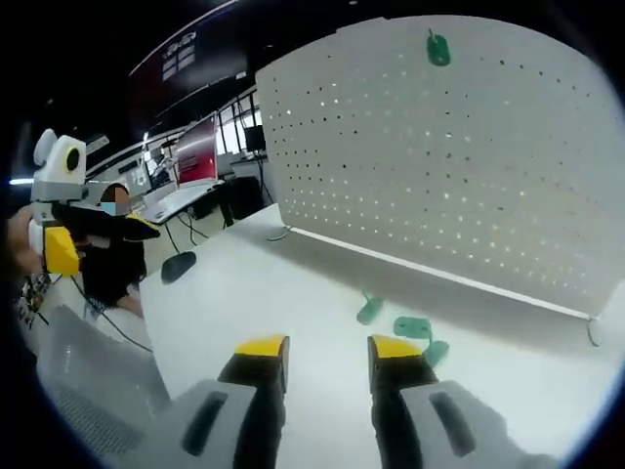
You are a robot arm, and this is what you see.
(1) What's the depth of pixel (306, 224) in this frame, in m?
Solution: 0.432 meters
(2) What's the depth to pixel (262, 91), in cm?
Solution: 32.0 centimeters
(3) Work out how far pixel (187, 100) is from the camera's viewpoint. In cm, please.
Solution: 43.7 centimeters
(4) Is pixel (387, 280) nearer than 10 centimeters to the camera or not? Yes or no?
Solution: No
